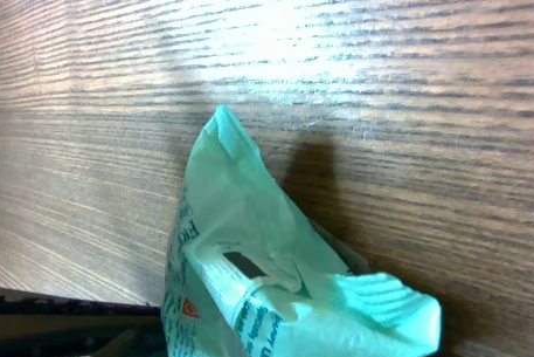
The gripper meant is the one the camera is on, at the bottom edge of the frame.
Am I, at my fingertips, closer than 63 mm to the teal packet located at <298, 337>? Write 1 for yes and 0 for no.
1
